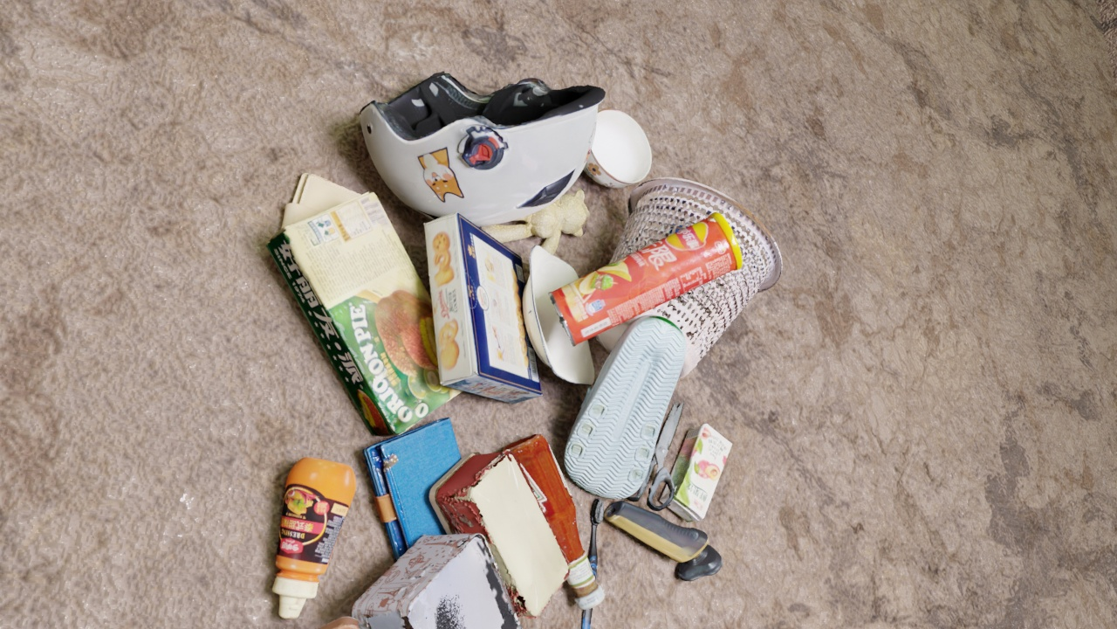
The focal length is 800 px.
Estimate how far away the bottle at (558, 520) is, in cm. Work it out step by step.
Edge pixels: (521, 438), (600, 602)
Real size across the line of sight ≈ 21.1 cm
Size in pixels = √((600 − 521)² + (602 − 438)²) = 182 px
Distance = focal length × real size / size in pixels = 800 × 21.1 / 182 = 92.7 cm
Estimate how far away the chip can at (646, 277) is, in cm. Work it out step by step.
Edge pixels: (560, 320), (735, 237)
Real size across the line of sight ≈ 22.1 cm
Size in pixels = √((735 − 560)² + (320 − 237)²) = 194 px
Distance = focal length × real size / size in pixels = 800 × 22.1 / 194 = 91.1 cm
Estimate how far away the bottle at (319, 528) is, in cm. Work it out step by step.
Edge pixels: (325, 459), (290, 619)
Real size across the line of sight ≈ 15.8 cm
Size in pixels = √((325 − 290)² + (619 − 459)²) = 164 px
Distance = focal length × real size / size in pixels = 800 × 15.8 / 164 = 77.1 cm
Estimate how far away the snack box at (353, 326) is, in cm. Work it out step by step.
Edge pixels: (314, 215), (425, 418)
Real size across the line of sight ≈ 24.6 cm
Size in pixels = √((425 − 314)² + (418 − 215)²) = 231 px
Distance = focal length × real size / size in pixels = 800 × 24.6 / 231 = 85.2 cm
